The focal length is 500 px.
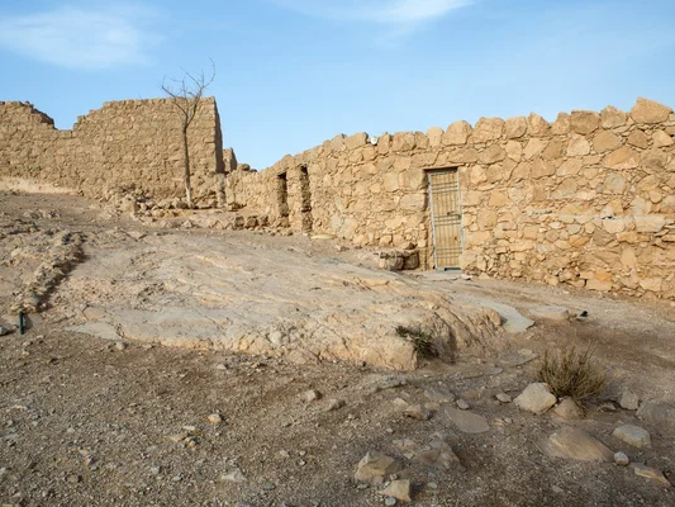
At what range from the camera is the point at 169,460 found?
2715mm

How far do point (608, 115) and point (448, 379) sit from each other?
16.1 feet

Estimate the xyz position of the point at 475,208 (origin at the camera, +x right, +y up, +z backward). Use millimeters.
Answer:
(2228, 725, -8079)

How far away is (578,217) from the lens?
712cm

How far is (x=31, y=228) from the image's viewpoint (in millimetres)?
6726

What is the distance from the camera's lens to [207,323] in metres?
4.44

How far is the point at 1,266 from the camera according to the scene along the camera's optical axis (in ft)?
17.5

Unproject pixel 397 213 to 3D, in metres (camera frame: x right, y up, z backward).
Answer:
(1.06, 0.71, -8.94)

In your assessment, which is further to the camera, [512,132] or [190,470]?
[512,132]

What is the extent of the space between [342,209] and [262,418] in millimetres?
6913

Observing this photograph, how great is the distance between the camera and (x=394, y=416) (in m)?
3.27

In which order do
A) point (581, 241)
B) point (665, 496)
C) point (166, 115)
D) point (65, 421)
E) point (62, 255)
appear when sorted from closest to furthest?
point (665, 496) < point (65, 421) < point (62, 255) < point (581, 241) < point (166, 115)

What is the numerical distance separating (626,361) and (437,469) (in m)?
2.86

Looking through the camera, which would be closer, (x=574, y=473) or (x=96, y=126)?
(x=574, y=473)

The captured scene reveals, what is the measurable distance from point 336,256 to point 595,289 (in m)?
3.95

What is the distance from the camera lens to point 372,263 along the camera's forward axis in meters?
8.02

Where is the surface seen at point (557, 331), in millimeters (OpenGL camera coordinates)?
(2319, -819, -5252)

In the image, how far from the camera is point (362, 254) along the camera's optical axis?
8.45 m

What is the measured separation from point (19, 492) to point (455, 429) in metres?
2.36

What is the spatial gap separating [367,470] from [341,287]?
3005mm

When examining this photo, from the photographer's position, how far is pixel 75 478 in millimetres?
2525

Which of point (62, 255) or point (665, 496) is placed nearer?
point (665, 496)

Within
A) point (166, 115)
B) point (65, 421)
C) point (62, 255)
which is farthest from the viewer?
point (166, 115)
